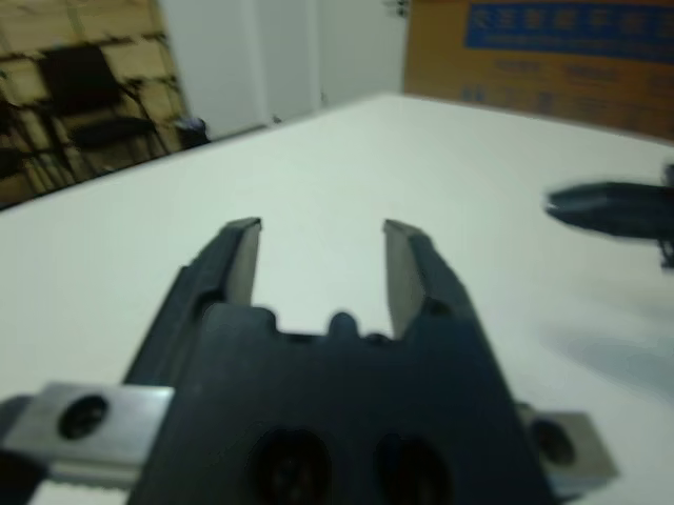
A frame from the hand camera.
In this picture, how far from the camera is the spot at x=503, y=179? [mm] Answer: It's roughly 408mm from the lens.
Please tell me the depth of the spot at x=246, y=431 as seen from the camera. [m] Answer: 0.041m or so.
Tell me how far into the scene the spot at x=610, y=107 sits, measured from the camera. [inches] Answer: Around 42.5in.
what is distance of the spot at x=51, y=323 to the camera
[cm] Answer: Looks like 25.8cm.
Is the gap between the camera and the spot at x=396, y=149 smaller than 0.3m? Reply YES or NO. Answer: NO
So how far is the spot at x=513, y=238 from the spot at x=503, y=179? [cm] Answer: Roughly 13.8cm in a straight line.
